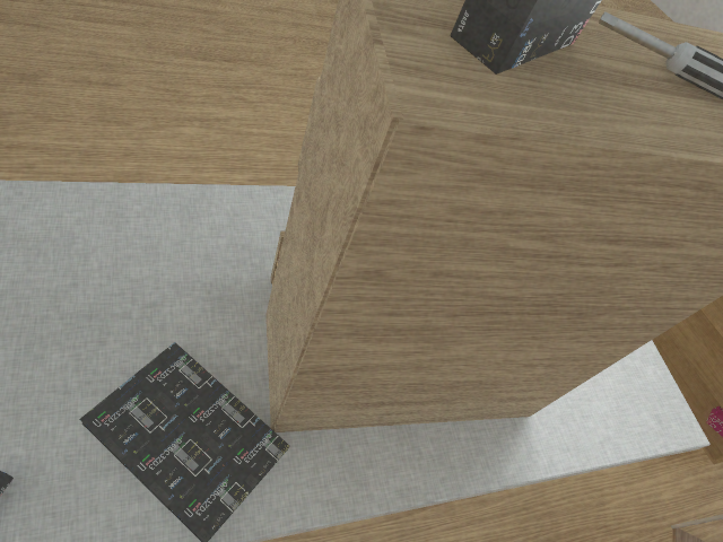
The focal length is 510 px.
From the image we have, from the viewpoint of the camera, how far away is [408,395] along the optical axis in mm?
584

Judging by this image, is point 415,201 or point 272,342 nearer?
point 415,201

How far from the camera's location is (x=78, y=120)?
169.1 centimetres

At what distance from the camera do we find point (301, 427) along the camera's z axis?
628 millimetres

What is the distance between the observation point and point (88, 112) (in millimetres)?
1722

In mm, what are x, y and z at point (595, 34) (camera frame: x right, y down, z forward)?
(165, -167, 360)

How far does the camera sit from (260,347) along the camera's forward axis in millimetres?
691

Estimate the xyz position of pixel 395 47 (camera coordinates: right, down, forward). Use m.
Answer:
(0.019, -0.123, 0.281)

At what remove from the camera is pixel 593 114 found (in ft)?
0.975

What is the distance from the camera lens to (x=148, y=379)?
61.2 centimetres

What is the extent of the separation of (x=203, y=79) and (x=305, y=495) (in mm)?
1775

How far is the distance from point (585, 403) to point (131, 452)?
63.2 cm

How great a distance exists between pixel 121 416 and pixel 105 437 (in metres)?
0.027

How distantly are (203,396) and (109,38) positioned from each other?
73.23 inches

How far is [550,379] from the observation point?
0.609m

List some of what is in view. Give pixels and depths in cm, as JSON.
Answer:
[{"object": "book", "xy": [186, 439], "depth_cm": 58.6}]

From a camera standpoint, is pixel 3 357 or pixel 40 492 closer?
pixel 40 492

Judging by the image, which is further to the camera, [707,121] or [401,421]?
[401,421]
